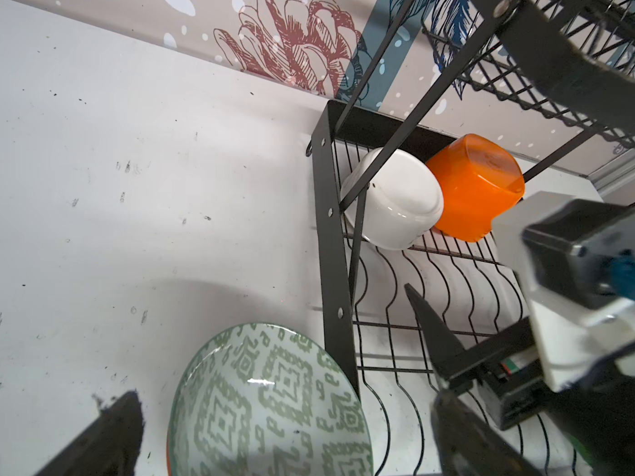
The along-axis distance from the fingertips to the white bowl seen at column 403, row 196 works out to 9.4 inches.
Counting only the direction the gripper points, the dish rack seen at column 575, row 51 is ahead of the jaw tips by 3.2 inches.
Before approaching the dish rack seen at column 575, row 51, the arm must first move 4.8 inches to the right and 3.6 inches up.
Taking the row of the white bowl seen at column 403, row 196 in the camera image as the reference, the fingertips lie below it.
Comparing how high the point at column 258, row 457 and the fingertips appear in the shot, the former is lower.
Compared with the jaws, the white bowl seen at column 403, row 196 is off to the right.
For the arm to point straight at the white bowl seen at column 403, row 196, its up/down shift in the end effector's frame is 1.1 inches down.
